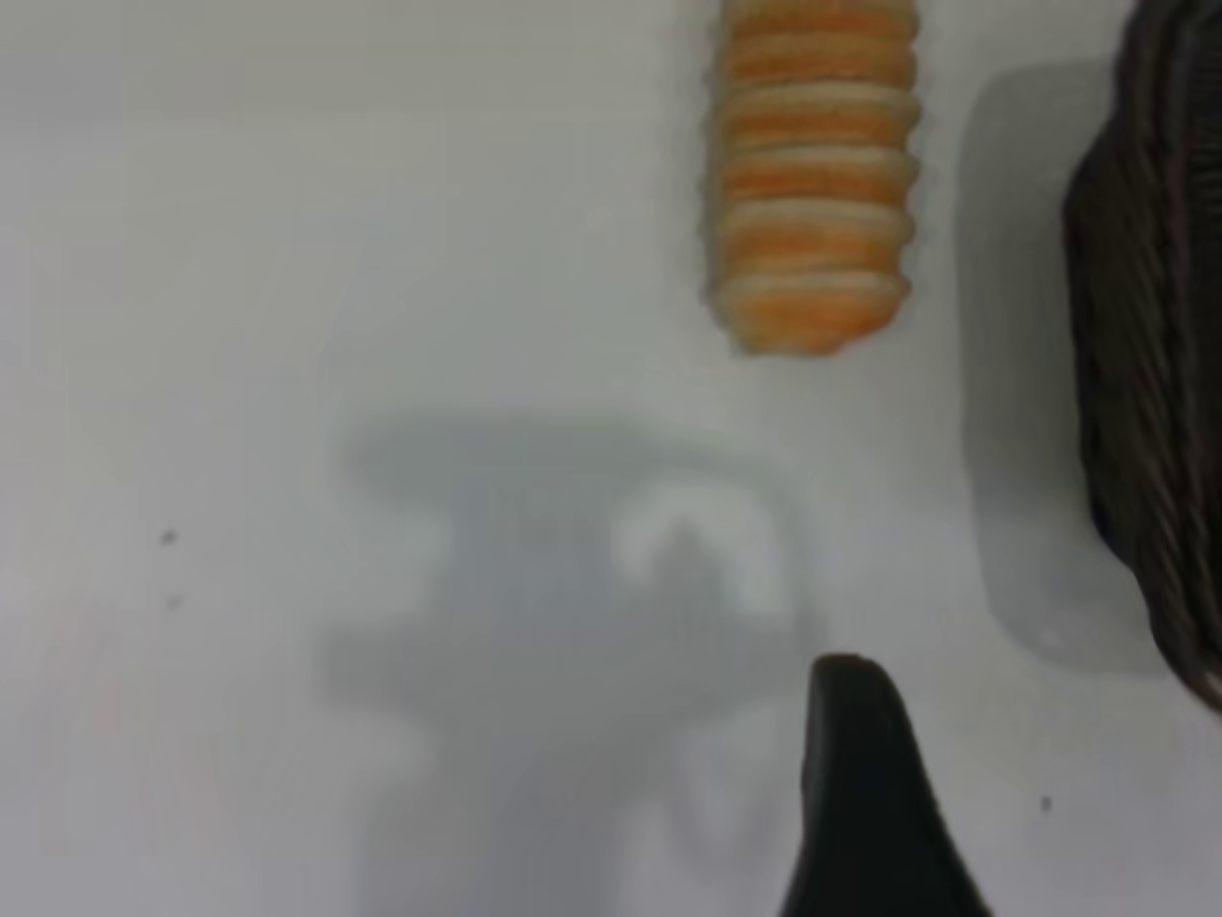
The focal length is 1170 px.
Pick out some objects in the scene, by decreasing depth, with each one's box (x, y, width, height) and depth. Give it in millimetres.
1. orange striped bread: [712, 0, 208, 353], 365 mm
2. dark brown woven basket: [1065, 0, 157, 711], 309 mm

